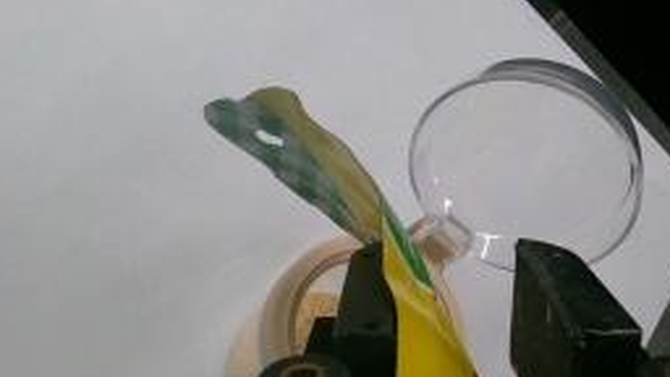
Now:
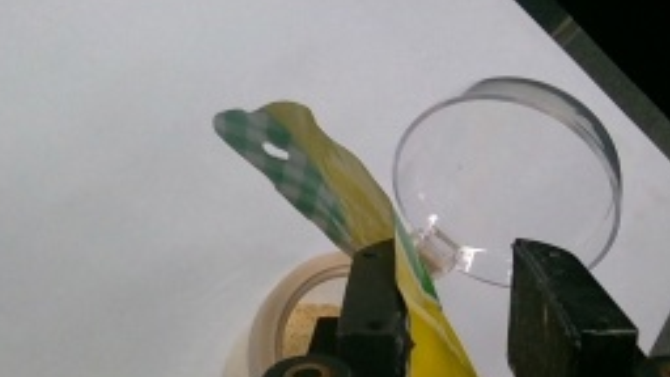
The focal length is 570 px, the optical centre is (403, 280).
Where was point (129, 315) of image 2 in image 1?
[131, 300]
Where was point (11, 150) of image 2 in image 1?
[9, 130]
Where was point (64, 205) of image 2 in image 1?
[64, 187]
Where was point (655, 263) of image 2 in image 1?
[653, 254]
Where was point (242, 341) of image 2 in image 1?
[245, 328]
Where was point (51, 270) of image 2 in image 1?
[50, 254]
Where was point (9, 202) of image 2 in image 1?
[7, 183]
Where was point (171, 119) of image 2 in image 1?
[173, 101]
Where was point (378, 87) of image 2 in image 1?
[381, 74]
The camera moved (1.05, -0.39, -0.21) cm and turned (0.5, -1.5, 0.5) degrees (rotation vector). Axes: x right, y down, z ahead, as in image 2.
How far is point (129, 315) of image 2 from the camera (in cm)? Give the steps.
Same point in image 1: (131, 300)
Lens distortion: small
Without the rotation = (131, 300) rotated by (-0.5, 1.5, -0.5) degrees = (149, 307)
Parallax in x = 149 - 129 = 20 px
Pixels from centre = 149 - 403 = -254 px
Depth = (focal length · move right - pixels from centre · move ahead) / parallax = (570 · 1.05 - (-254) · (-0.21)) / 20 = (598.5 - 53.34) / 20 = 545.16 / 20 = 27.3 cm
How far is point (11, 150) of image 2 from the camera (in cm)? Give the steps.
Same point in image 1: (9, 130)
Lens distortion: small
Without the rotation = (9, 130) rotated by (-0.5, 1.5, -0.5) degrees = (30, 141)
Parallax in x = 30 - 11 = 19 px
Pixels from centre = 30 - 403 = -373 px
Depth = (focal length · move right - pixels from centre · move ahead) / parallax = (570 · 1.05 - (-373) · (-0.21)) / 19 = (598.5 - 78.33) / 19 = 520.17 / 19 = 27.4 cm
